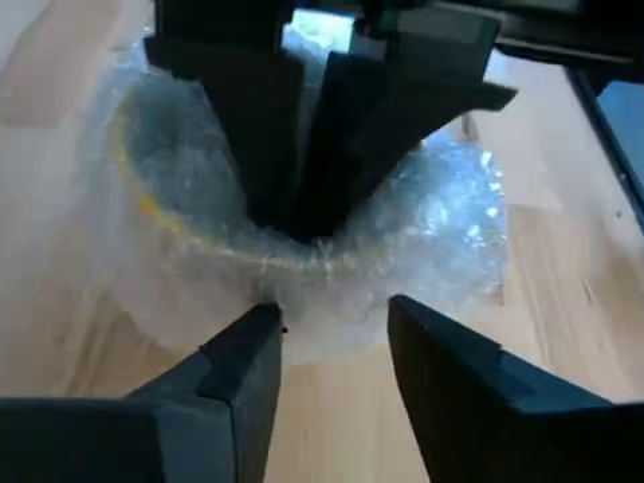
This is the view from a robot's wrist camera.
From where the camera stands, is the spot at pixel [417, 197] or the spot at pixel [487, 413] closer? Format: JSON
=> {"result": "spot at pixel [487, 413]"}
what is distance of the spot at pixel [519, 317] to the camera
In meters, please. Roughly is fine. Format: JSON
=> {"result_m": 0.24}
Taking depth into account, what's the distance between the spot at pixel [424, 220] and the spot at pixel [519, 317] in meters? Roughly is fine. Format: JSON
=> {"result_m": 0.16}
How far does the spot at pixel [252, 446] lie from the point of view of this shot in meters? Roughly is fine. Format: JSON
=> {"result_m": 0.07}
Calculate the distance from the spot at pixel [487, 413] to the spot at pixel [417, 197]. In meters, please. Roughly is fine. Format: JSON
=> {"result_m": 0.06}
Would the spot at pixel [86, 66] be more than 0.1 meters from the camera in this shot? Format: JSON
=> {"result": true}
